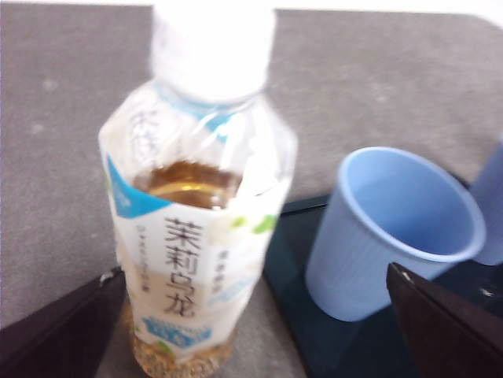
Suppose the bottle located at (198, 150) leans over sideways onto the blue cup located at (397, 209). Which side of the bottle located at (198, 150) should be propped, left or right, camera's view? Right
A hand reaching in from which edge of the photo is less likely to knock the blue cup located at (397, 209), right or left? Left
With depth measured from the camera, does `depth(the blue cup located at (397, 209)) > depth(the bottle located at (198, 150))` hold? Yes
